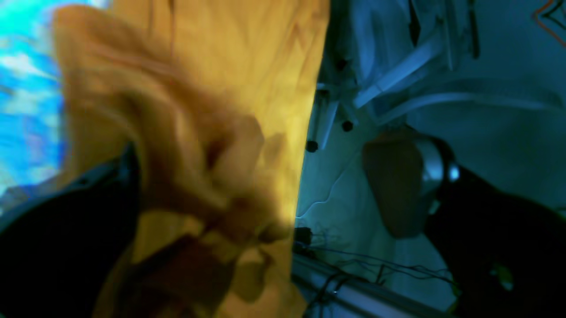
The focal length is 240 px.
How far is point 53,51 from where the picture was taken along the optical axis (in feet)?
0.337

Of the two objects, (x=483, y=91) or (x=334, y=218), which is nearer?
(x=483, y=91)

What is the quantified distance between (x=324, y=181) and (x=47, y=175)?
1.387 meters

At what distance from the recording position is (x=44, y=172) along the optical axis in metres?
0.109

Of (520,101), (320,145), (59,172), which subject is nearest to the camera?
(59,172)

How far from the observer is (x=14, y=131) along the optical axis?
0.336 ft

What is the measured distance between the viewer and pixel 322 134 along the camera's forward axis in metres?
1.435

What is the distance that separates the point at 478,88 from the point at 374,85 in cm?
35.7

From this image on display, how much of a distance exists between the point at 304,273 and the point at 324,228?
1.240 m

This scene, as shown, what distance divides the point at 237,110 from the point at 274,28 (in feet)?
0.250

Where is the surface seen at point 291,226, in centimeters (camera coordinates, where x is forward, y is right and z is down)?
(19.9, 0.3, 5.4)

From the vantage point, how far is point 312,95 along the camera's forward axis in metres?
0.221

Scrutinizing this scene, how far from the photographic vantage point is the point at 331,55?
4.841 feet

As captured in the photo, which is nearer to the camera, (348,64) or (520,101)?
(520,101)

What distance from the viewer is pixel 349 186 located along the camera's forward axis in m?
1.619

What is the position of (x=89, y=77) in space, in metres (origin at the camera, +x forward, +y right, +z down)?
(0.091, -0.076, -0.032)

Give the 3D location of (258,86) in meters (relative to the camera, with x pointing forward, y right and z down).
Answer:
(0.173, -0.021, -0.054)

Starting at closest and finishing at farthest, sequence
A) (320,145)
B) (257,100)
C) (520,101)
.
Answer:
(257,100) < (520,101) < (320,145)

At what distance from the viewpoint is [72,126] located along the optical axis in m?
0.098

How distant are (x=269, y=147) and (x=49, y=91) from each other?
0.412 feet

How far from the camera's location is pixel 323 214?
144.4cm

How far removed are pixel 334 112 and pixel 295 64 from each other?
1.308 m

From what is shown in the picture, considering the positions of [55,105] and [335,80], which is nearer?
[55,105]
